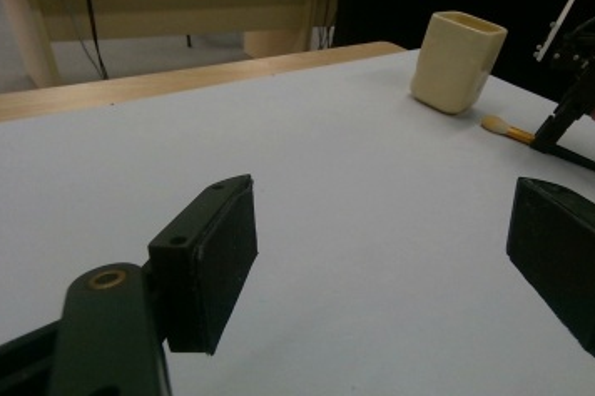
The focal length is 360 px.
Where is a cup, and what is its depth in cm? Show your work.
Location: (462, 42)
Edges: (420, 49), (487, 75)
Apparent span = √((487 − 420)² + (75 − 49)²) = 72 px
Actual span ≈ 9.3 cm
Distance from the camera = focal length × actual span ÷ apparent span = 360 × 9.3 ÷ 72 = 46.5 cm
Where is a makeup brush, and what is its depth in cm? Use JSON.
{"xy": [495, 124], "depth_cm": 47.7}
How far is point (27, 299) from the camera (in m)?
0.195
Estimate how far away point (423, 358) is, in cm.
21.3
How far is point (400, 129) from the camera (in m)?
0.433
